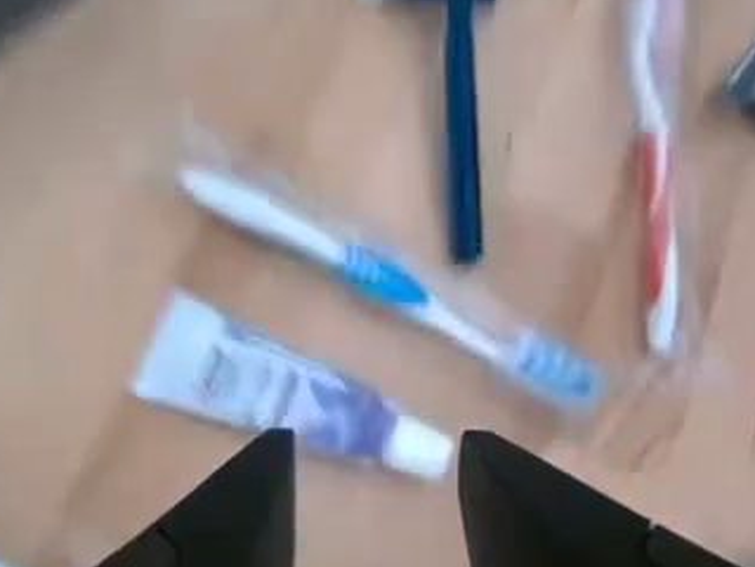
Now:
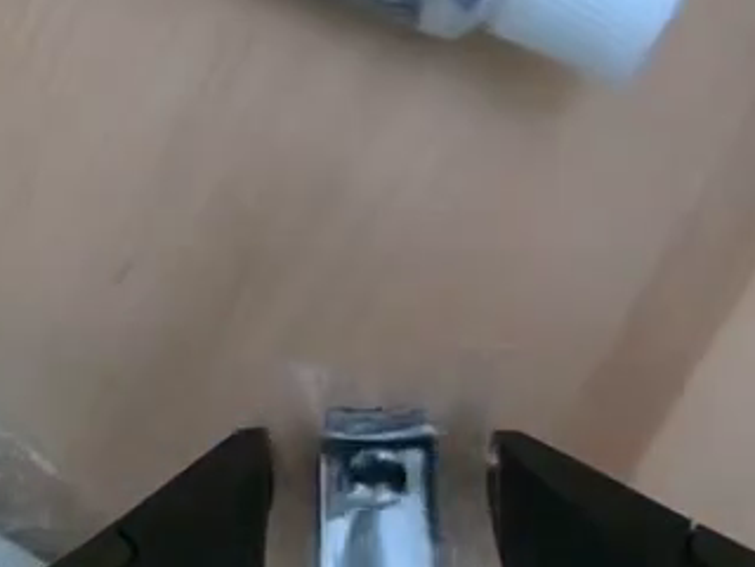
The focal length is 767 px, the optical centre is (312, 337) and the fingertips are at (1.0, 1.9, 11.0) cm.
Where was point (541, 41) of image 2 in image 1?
[403, 469]
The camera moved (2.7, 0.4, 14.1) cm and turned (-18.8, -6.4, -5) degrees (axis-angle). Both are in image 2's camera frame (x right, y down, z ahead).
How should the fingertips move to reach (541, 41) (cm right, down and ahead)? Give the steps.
In image 1: (403, 469)
Lens distortion: small
Corrected for the turn = (403, 469) rotated by (18.8, 6.4, 5) degrees = (491, 227)
Shift in y = 227 - 41 = 186 px
Pixels from centre = 227 - 337 = -110 px
Depth = (focal length × move down - pixels from centre × move ahead) / shift = (767 × 0.4 - (-110) × 14.1) / 186 = (306.8 - (-1551)) / 186 = 1857.8 / 186 = 10.0 cm
Right of the camera = (x - centre x) × depth / focal length = (541 - 312) × 10.0 / 767 = 3.0 cm
Down from the camera = (y - centre y) × depth / focal length = (41 - 337) × 10.0 / 767 = -3.9 cm
From the fingertips = (right, down, depth) - fingertips = (3.0, -3.9, 10.0) - (1.0, 1.9, 11.0) = (2.0, -5.8, -1.0) cm
Between the fingers? no
